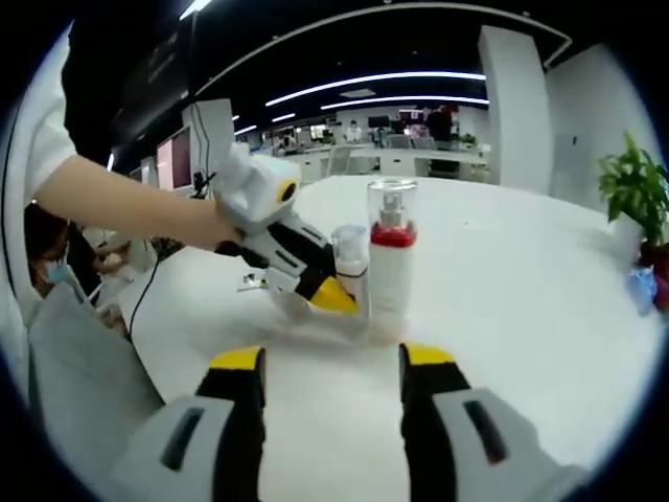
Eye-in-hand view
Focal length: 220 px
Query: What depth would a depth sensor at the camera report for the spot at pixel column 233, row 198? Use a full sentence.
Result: The distance between the lens and the spot at pixel column 233, row 198 is 18.2cm.
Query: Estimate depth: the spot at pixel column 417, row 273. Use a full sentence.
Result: The spot at pixel column 417, row 273 is at a depth of 32.6cm.
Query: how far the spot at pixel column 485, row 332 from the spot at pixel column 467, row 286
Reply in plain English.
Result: Straight-line distance, the spot at pixel column 485, row 332 to the spot at pixel column 467, row 286: 9.1cm.
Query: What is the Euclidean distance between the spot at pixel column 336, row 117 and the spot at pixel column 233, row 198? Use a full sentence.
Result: The estimated distance from the spot at pixel column 233, row 198 to the spot at pixel column 336, row 117 is 586.3cm.
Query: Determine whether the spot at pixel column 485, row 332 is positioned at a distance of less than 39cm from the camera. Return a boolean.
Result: True
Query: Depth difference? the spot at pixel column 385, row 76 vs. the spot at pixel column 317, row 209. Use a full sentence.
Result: Relative to the spot at pixel column 317, row 209, the spot at pixel column 385, row 76 is further back by 279.6cm.
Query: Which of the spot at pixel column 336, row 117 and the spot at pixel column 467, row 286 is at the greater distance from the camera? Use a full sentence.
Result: Depth comparison of the spot at pixel column 336, row 117 and the spot at pixel column 467, row 286: the farther is the spot at pixel column 336, row 117.
